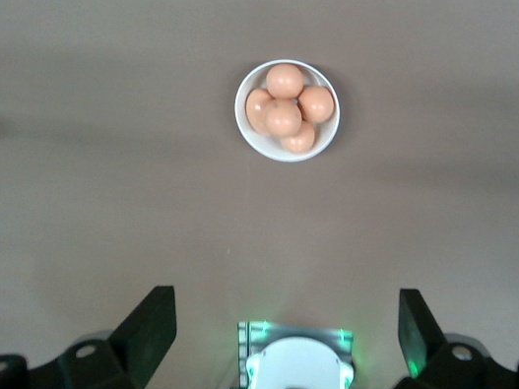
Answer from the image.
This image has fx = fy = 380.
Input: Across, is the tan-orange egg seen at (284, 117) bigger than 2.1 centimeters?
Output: yes
